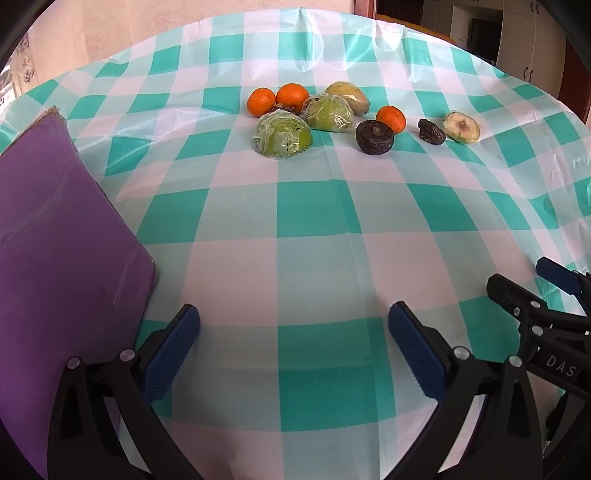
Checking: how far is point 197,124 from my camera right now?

about 26.0 cm

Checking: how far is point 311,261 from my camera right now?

about 13.6 cm

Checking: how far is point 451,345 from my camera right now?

about 9.9 cm

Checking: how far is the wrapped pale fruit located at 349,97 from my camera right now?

about 23.1 cm

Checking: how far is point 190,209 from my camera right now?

about 16.4 cm

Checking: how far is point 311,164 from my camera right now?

about 19.6 cm

